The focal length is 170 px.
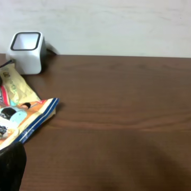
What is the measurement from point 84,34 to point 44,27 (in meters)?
0.126

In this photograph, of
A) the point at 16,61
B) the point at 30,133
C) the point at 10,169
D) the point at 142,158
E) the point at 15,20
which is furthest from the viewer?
the point at 15,20

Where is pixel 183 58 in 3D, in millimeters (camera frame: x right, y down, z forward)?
(296, -124, 553)

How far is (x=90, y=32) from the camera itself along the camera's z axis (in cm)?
54.9

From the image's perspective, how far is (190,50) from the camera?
0.548 meters

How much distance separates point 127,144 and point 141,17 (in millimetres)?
401

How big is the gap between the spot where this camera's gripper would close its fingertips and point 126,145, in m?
0.193

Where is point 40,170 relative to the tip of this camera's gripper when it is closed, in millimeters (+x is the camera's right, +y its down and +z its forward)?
(-85, 72, 156)

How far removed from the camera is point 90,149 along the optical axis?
10.81 inches

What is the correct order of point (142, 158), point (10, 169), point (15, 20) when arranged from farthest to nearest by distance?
point (15, 20) > point (142, 158) > point (10, 169)

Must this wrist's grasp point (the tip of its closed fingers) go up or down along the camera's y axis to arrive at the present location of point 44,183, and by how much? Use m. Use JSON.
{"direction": "down", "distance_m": 0.083}

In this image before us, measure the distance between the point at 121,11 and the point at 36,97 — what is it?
34.9 centimetres

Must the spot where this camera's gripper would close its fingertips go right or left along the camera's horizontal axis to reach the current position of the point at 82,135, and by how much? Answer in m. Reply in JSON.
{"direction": "left", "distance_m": 0.031}

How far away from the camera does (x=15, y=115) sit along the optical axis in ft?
0.958

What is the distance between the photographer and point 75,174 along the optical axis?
24.2 cm

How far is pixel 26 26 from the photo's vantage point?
0.559 metres

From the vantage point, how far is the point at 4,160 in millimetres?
80

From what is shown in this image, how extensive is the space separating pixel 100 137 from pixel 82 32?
377mm

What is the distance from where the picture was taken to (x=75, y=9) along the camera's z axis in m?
0.516

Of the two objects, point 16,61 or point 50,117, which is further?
point 16,61

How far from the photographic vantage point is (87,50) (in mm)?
583

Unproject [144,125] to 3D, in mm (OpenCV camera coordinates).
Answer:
(90, 56, 311)

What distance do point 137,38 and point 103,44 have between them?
11.0 centimetres

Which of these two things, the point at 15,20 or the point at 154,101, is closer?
the point at 154,101

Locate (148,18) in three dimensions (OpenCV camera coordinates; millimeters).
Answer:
(161, -234, 509)

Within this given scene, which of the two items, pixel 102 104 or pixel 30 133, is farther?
pixel 102 104

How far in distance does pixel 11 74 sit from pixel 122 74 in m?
0.271
